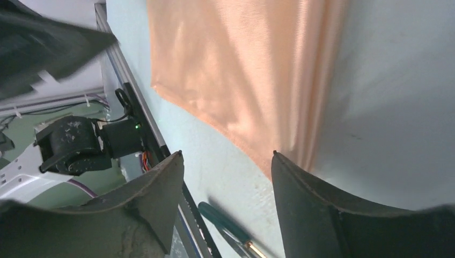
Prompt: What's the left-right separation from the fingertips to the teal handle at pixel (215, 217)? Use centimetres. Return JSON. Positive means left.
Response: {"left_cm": 1.4}

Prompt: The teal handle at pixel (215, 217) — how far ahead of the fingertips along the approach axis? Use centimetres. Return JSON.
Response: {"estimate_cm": 0.6}

